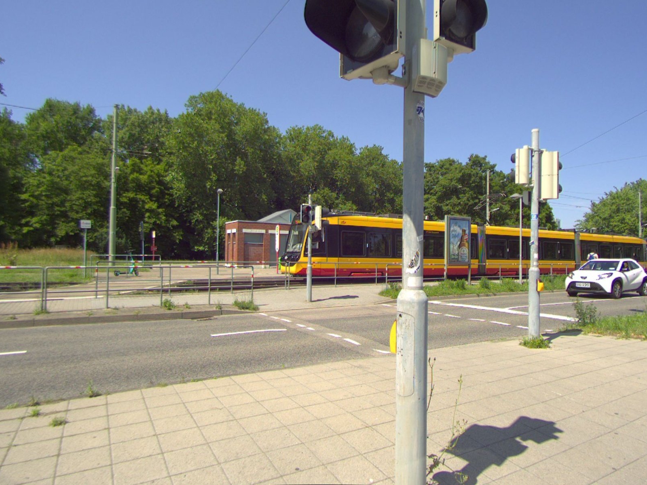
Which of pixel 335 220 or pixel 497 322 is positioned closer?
pixel 497 322

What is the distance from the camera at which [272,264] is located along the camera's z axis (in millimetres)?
29677

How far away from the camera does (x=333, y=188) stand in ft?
255

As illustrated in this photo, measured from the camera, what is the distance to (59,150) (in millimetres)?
52910

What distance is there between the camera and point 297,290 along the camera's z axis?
13.8 metres

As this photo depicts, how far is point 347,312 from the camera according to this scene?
1032 centimetres

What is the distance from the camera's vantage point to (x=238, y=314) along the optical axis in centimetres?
1024

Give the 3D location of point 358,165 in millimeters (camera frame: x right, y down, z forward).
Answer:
(5767, -12112, 65471)

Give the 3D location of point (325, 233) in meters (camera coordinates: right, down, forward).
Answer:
(0.11, -0.43, 19.81)

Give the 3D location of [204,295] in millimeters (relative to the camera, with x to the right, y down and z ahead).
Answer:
(-3653, 1548, 12197)

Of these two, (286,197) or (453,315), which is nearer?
(453,315)

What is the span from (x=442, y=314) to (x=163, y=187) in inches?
1793

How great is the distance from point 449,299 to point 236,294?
23.8 ft

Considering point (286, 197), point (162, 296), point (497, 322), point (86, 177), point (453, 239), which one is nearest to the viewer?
point (497, 322)

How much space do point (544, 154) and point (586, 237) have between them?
101 ft

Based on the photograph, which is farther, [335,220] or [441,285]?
[335,220]

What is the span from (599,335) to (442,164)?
57.3 m

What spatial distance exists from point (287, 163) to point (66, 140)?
31.9m

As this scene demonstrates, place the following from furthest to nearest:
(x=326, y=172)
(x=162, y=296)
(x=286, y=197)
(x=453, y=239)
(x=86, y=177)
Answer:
(x=326, y=172), (x=286, y=197), (x=86, y=177), (x=453, y=239), (x=162, y=296)

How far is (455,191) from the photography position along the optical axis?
5711cm

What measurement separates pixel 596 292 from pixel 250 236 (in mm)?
21305

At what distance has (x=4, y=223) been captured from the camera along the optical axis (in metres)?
43.1

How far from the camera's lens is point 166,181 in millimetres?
48761
